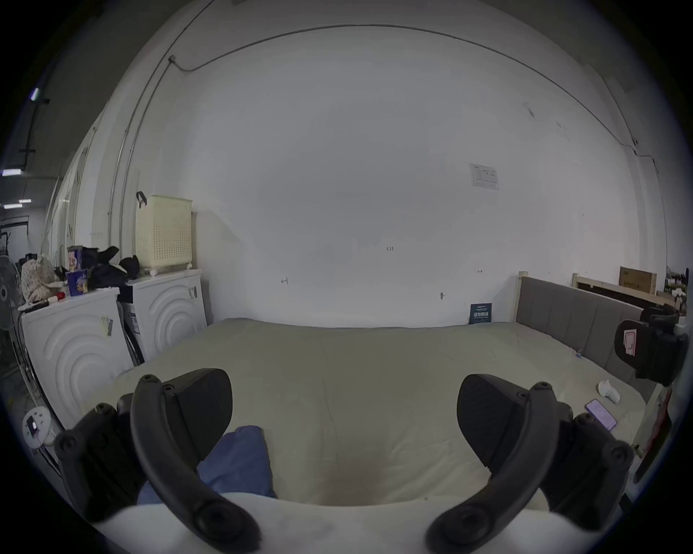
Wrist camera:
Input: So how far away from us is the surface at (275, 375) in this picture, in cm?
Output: 66.6 centimetres
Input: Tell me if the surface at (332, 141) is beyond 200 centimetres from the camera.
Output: no
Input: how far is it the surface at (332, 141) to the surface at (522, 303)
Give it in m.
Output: 1.625 metres
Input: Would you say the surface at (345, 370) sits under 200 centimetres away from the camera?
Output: yes
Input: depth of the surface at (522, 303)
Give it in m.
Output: 1.020 metres
